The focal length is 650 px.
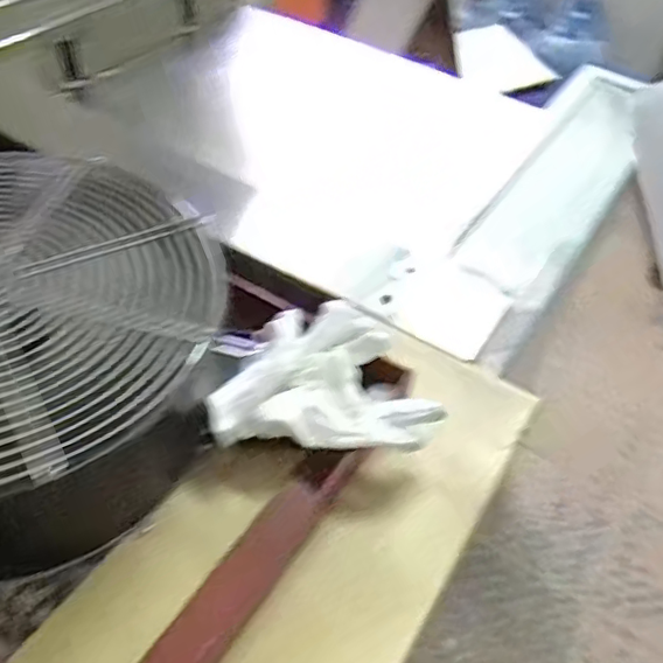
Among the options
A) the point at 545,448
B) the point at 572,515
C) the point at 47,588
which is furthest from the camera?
the point at 545,448

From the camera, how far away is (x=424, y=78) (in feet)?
4.153

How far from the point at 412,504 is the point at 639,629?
1.179m

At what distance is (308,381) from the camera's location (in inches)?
19.65

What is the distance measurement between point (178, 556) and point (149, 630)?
48mm

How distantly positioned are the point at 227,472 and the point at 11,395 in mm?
161

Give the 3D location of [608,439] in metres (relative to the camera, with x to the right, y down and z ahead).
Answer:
(0.734, 0.286, 1.731)

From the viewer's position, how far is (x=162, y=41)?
1.311 metres

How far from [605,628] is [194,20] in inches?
60.11

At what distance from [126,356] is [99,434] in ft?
0.201

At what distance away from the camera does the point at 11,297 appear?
43.5cm

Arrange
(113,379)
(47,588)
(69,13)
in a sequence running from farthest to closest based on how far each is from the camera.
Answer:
1. (69,13)
2. (47,588)
3. (113,379)

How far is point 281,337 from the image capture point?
0.526 meters

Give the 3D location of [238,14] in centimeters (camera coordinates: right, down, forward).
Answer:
(-19.0, -64.9, 133.7)

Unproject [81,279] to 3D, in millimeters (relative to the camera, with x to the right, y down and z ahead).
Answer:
(-174, -36, 454)

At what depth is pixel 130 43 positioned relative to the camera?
4.186ft

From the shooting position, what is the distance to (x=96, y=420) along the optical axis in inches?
14.74

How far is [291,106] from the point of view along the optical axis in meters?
1.413

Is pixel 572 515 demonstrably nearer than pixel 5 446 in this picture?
No

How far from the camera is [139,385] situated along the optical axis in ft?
1.299

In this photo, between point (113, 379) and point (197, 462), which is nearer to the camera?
point (113, 379)

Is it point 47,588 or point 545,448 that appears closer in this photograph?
point 47,588

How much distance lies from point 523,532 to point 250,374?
4.035ft
